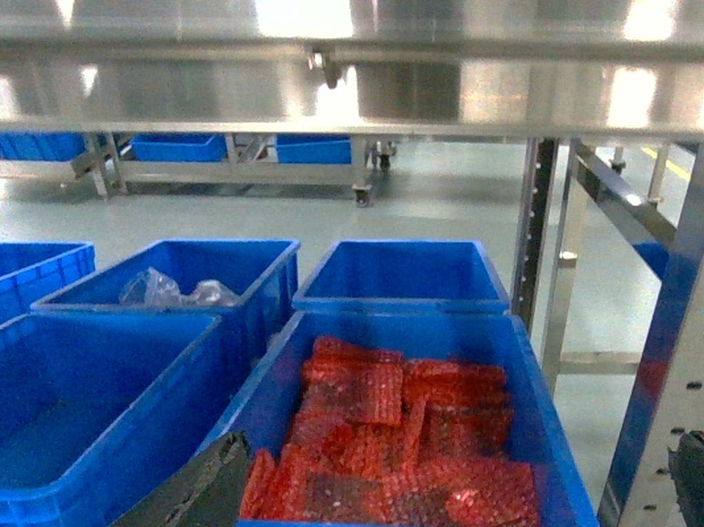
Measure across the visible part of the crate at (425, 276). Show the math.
True span ≈ 34.3 cm
Edges: (312, 275), (498, 277)
Span in the image = √((498 - 312)² + (277 - 275)²) = 186 px
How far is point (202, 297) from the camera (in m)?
1.126
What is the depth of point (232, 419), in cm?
53.6
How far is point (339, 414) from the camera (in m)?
0.687
